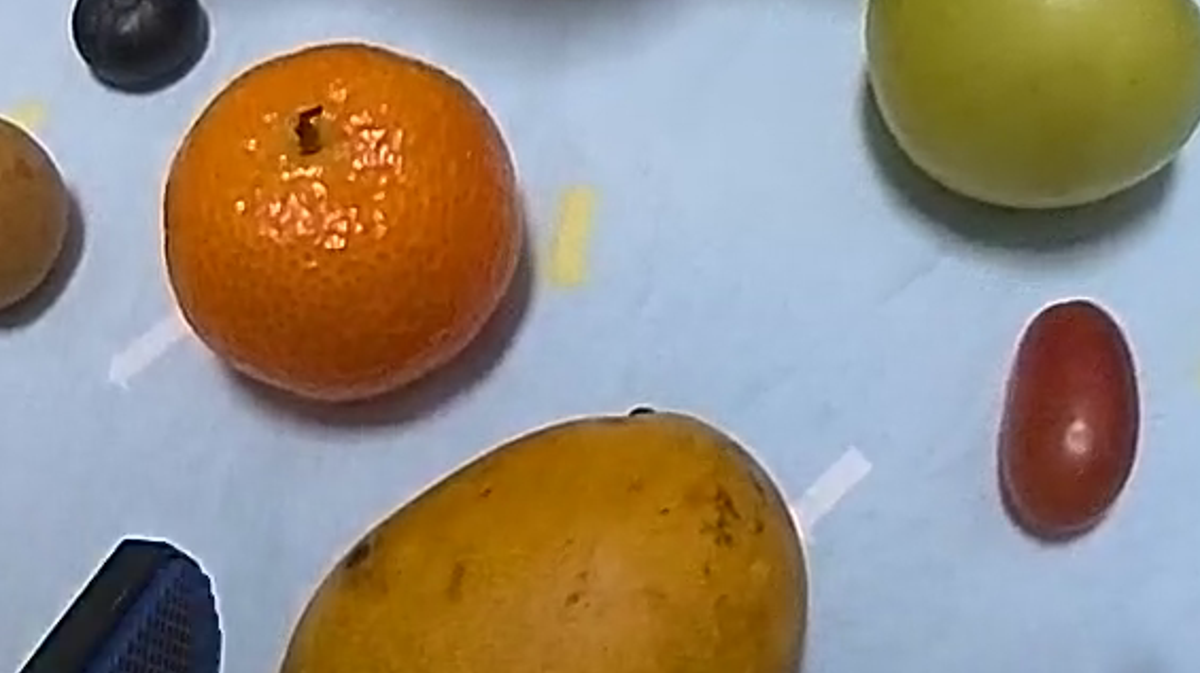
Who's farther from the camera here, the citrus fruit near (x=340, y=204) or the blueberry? The blueberry.
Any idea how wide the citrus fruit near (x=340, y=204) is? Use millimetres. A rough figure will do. 45 mm.
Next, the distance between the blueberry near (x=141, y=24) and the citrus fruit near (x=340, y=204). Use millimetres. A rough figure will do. 66 mm.
